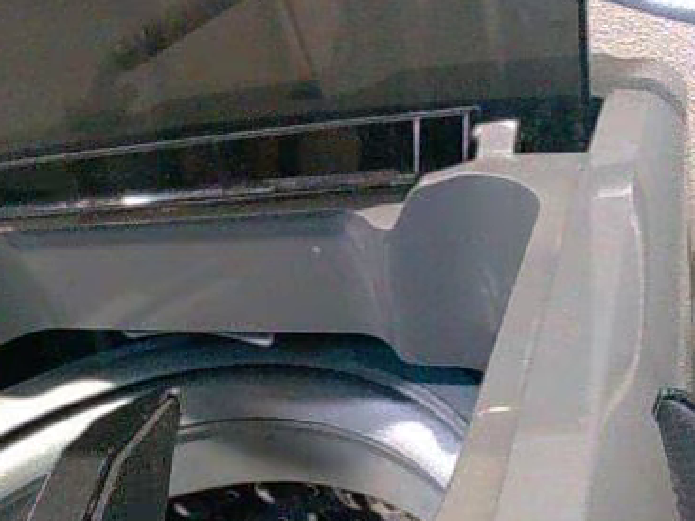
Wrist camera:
Pick the nearer of the point at (89, 177) and the point at (421, 226). Return JSON. -> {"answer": "point at (421, 226)"}
How much distance separates the camera from the point at (173, 281) in cm? Return JSON. -> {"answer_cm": 39}
Could you tell me how far apart the point at (89, 177) and the point at (409, 497) really are in cm? Return JSON. -> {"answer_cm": 25}
